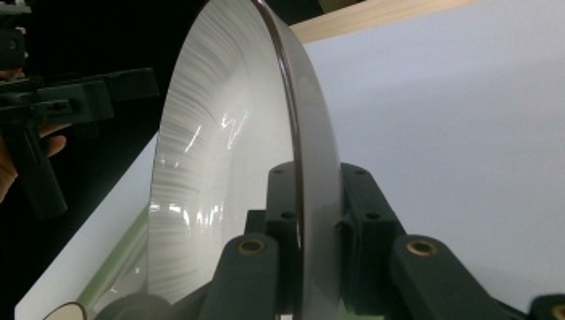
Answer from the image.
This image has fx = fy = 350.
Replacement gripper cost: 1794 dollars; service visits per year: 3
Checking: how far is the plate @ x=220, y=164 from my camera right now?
About 7.8 inches from the camera.
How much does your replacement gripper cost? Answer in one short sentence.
The replacement gripper costs 1794 dollars.
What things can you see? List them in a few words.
White brown-rimmed dish, dark grippers, part of a hand, pale green object, white surface
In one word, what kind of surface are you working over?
Table
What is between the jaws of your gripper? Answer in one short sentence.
A white dish with a brown rim is between the jaws.
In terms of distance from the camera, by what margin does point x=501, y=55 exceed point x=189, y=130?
Estimated 1.5 inches.
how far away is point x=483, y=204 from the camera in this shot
7.4 inches, roughly.
